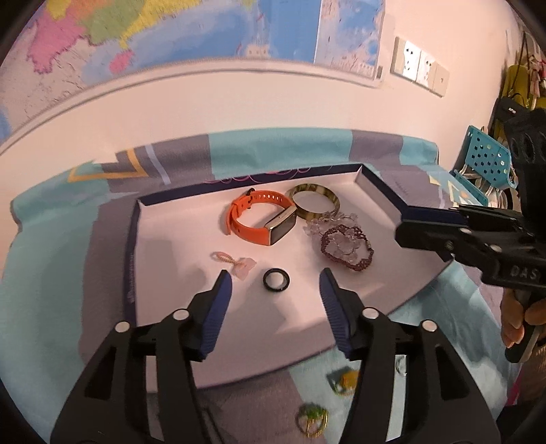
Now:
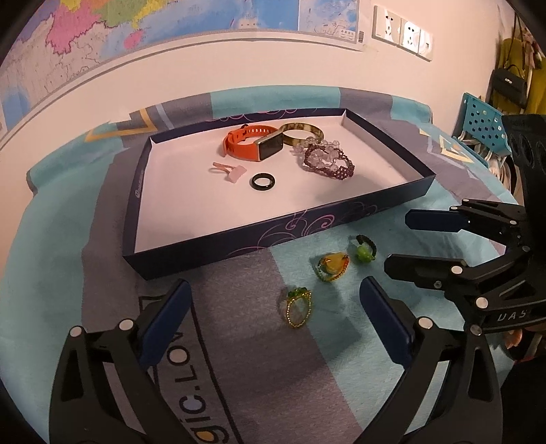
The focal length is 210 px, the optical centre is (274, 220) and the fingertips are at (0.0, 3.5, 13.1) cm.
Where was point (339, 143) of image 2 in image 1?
[356, 217]
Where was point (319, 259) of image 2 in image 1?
[337, 378]
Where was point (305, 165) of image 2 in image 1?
[322, 254]
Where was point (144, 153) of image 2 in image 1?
[133, 224]
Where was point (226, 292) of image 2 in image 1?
[246, 412]
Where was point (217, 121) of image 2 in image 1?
[218, 183]
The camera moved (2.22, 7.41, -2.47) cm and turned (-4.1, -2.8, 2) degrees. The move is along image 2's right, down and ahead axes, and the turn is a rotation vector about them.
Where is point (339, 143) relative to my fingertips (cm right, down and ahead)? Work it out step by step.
In image 1: (356, 217)
Lens distortion: too large to triangulate
Estimated depth ≈ 24.4 cm
Right of the camera ≈ 8.1 cm
Down from the camera ≈ -9.7 cm
From the fingertips = (right, down, depth) - fingertips = (8.1, -9.7, 24.4) - (0.0, 3.5, 13.1) = (8.1, -13.2, 11.3) cm
Between the fingers? no
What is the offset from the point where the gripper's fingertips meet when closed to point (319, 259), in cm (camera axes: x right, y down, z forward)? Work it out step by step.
In image 1: (337, 378)
Lens distortion: too large to triangulate
Estimated depth ≈ 14.8 cm
Right of the camera = (x - centre x) × depth / focal length = (319 - 274) × 14.8 / 210 = 3.2 cm
Down from the camera = (y - centre y) × depth / focal length = (259 - 220) × 14.8 / 210 = 2.7 cm
From the fingertips = (right, down, depth) - fingertips = (3.2, 2.7, 14.8) - (0.0, 3.5, 13.1) = (3.2, -0.8, 1.7) cm
Between the fingers? no
